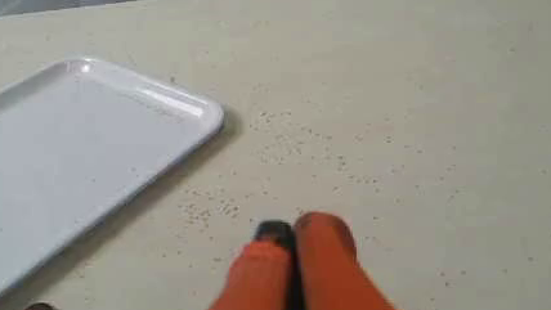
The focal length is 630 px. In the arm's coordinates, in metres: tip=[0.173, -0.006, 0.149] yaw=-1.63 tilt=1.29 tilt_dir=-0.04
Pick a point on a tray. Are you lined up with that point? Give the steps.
Tray: at (22, 188)
Going straight down, the gripper lands: below the image
Error right in the image ≈ -0.188 m
Error up in the image ≈ 0.232 m
Image right, in the arm's axes = (cos(yaw), sin(yaw)) = (cos(-1.63), sin(-1.63)) = (-0.059, -0.998)
Image up, in the arm's axes = (-sin(yaw), cos(yaw)) = (0.998, -0.059)
Move = error right · image right + error up · image up = -0.188 · (-0.059, -0.998) + 0.232 · (0.998, -0.059) = (0.243, 0.174) m
Goal = tip + move = (0.173, -0.006) + (0.243, 0.174) = (0.416, 0.168) m
Length of the move = √(0.243² + 0.174²) = 0.299 m
Lined up (within 0.02 m)? 0.299 ≥ 0.02, so no
